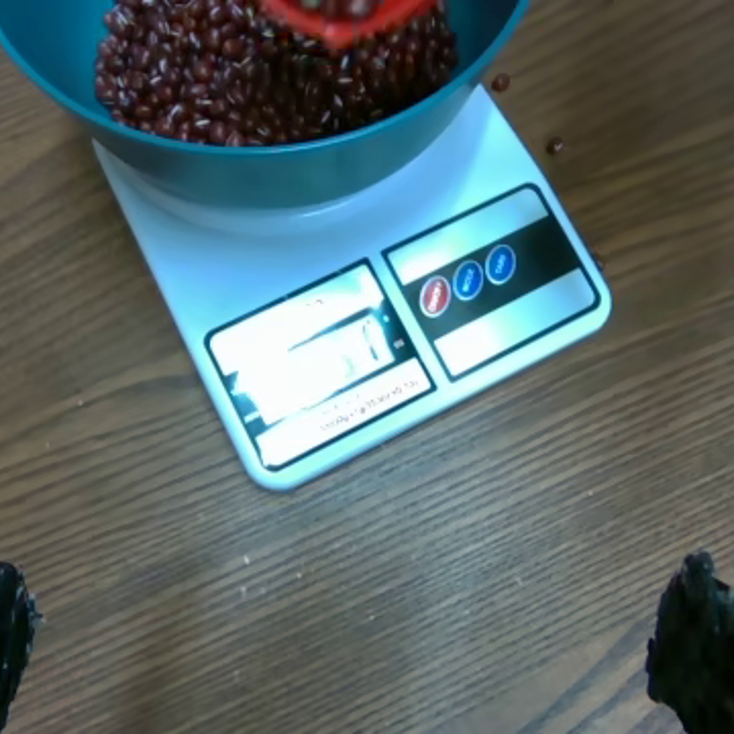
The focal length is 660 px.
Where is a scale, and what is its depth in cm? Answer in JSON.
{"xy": [363, 304], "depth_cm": 24.5}
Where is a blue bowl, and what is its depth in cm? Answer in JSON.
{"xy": [304, 174], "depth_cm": 19.3}
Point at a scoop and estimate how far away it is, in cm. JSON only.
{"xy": [341, 31], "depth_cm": 23.4}
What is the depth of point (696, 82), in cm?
29.9
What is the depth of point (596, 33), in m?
0.306
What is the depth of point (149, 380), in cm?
25.6
